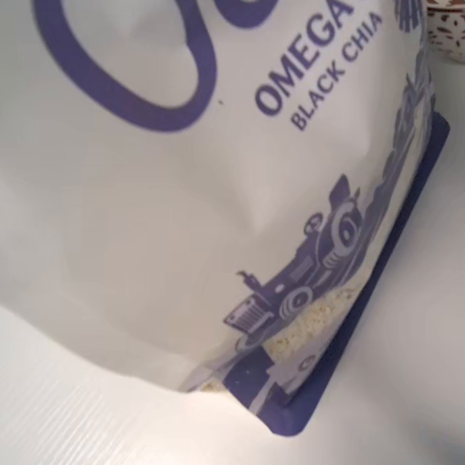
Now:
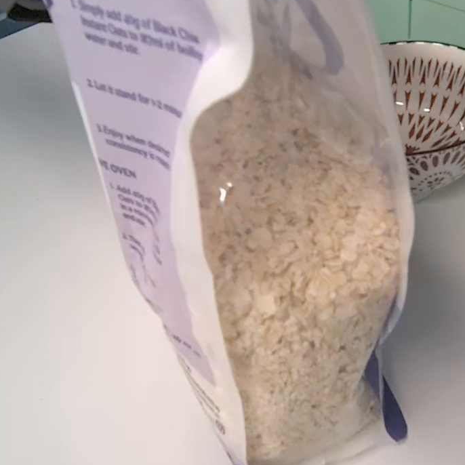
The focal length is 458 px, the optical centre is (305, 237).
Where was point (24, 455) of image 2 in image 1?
[144, 397]
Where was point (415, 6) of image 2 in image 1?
out of view
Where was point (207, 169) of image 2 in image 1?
moved
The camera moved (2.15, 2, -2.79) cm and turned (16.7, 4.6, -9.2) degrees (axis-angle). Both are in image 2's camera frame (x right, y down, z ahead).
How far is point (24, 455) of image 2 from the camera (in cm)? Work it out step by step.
In image 1: (144, 397)
Lens distortion: small, but non-square pixels can throw off triangulation
Depth: about 20.3 cm
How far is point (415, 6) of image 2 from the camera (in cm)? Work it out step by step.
In image 1: out of view, so can't triangulate
Depth: about 30.1 cm
